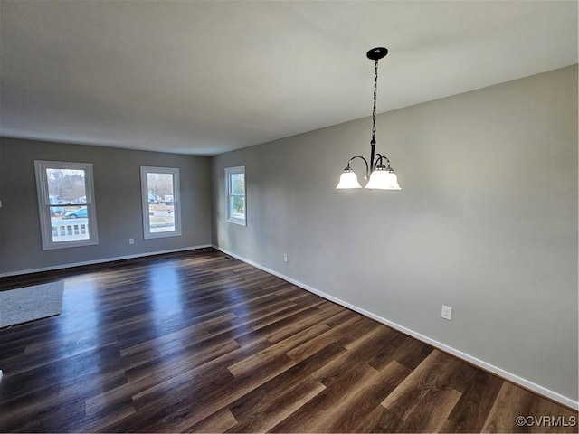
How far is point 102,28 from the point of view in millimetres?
1308

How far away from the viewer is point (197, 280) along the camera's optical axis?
13.5ft

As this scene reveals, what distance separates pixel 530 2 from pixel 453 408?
2.40 metres

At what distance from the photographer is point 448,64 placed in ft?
5.55

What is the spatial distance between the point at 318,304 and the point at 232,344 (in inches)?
51.7

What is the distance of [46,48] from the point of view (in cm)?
149

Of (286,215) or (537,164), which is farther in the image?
(286,215)

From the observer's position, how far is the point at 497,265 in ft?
6.68

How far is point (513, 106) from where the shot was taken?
6.23ft

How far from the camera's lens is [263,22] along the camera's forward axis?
4.19ft

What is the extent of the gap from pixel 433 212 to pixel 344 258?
1.22 metres

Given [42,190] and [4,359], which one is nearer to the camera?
[4,359]

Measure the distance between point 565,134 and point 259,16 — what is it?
7.02ft

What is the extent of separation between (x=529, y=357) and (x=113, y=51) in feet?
11.9

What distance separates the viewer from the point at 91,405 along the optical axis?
1723 mm

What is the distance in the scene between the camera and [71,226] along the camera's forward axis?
187 inches

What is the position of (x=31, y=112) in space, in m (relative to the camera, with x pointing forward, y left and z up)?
(2.69, 2.80, 1.13)

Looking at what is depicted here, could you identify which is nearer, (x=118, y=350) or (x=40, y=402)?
(x=40, y=402)

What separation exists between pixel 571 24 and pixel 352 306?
2.93 meters

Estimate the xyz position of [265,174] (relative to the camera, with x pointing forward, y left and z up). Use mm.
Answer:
(4414, 426, 748)

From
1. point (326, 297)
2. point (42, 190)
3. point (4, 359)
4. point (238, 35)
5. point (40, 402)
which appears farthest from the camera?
point (42, 190)

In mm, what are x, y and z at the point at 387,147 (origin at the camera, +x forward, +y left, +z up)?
(2654, -1050, 740)

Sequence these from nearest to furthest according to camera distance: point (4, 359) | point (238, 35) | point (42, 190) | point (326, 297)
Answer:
point (238, 35), point (4, 359), point (326, 297), point (42, 190)
